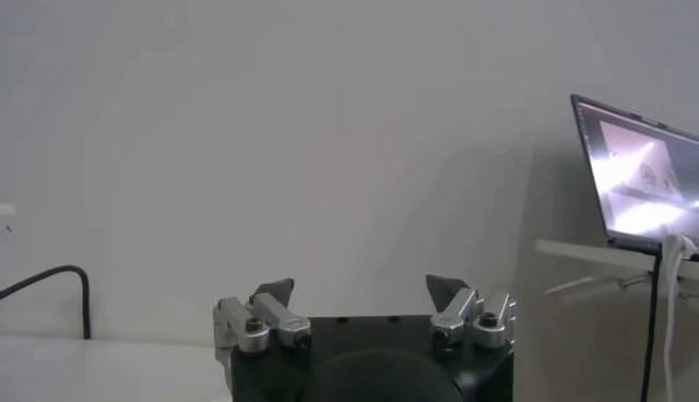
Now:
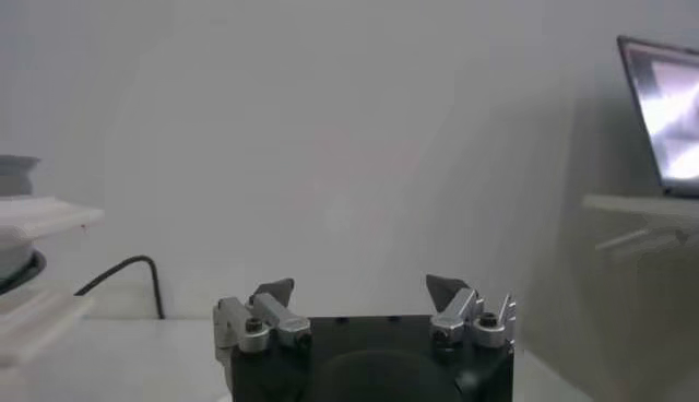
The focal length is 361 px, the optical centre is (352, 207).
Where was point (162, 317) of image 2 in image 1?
[88, 336]
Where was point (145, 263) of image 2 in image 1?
[75, 274]
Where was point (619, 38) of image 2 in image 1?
[573, 97]
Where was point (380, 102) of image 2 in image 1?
[348, 130]
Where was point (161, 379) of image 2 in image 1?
out of view
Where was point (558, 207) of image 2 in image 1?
[513, 248]
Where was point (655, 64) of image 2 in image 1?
[603, 124]
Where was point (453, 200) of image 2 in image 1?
[413, 234]
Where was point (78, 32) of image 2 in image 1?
[32, 19]
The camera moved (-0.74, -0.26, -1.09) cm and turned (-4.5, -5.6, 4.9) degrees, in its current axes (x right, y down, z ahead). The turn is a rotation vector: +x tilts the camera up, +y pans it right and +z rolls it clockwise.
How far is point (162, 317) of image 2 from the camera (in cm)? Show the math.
Match in image 1: (88, 336)
Lens distortion: small
Without the rotation = (88, 336) rotated by (4.5, 5.6, -4.9) degrees = (154, 317)
Disparity in x = 154 - 162 = -8 px, too small to triangulate
Depth by eye ≈ 50.7 cm
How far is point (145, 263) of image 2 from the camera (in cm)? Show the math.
Match in image 1: (75, 274)
Lens distortion: small
Without the rotation = (75, 274) rotated by (4.5, 5.6, -4.9) degrees = (135, 262)
Disparity in x = 135 - 145 = -10 px
Pixels from centre = 135 - 352 = -217 px
Depth = (focal length * move right - pixels from centre * move ahead) / disparity = (361 * (-0.74) - (-217) * (-1.09)) / (-10) = (-267.14 - 236.53) / (-10) = -503.67 / (-10) = 50.4 cm
